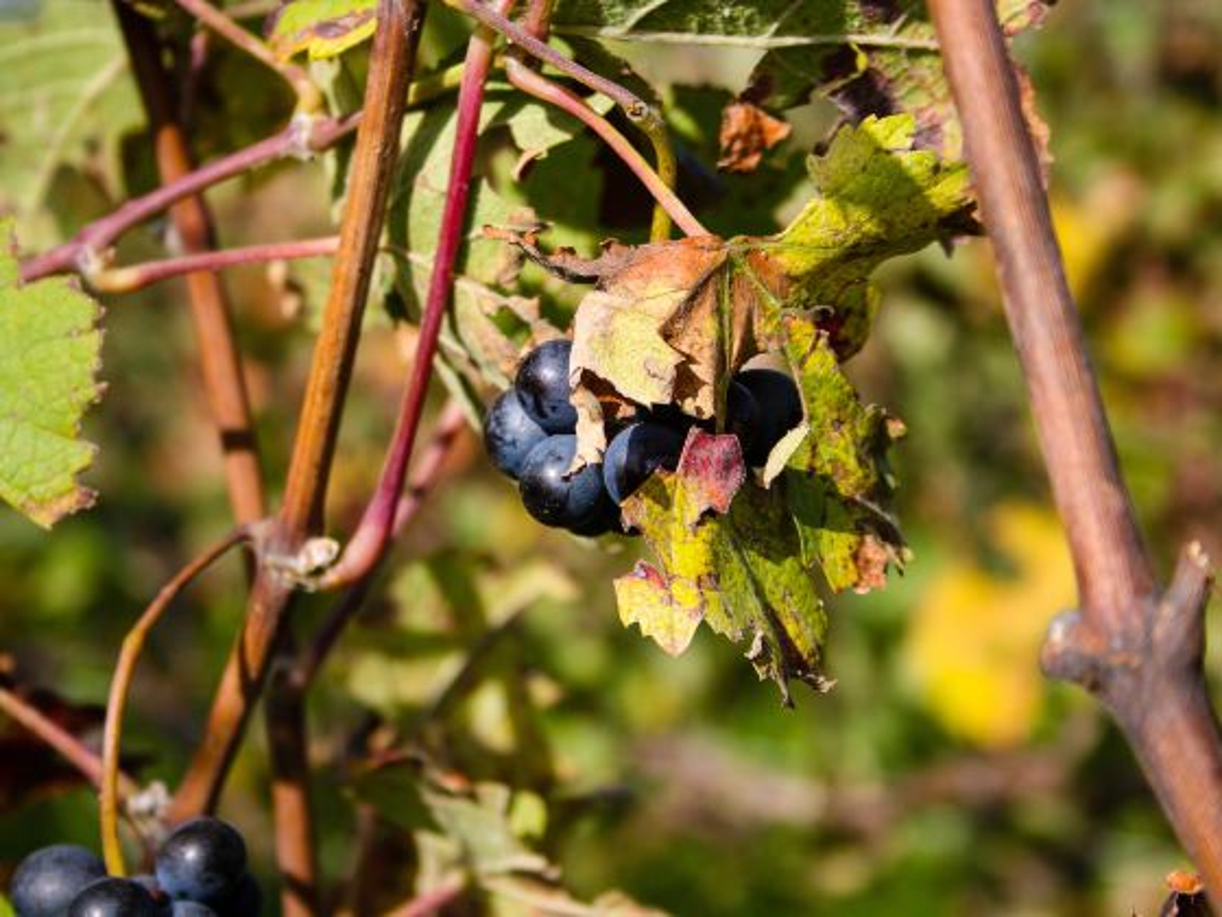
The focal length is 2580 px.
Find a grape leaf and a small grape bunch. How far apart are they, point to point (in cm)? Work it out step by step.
Grape leaf: pixel (753, 282), depth ≈ 40.3 cm
Small grape bunch: pixel (629, 448), depth ≈ 40.1 cm
Difference across the image ≈ 3.2 cm
Depth difference = 40.3 − 40.1 = 0.2 cm
Straight-line distance = √(difference across the image² + depth difference²) = √(3.2² + 0.2²) = 3.2 cm
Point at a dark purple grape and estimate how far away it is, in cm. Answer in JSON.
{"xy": [771, 409], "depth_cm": 41.1}
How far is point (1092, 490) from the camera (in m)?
0.35
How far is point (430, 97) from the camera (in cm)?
45.5
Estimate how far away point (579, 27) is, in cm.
44.2
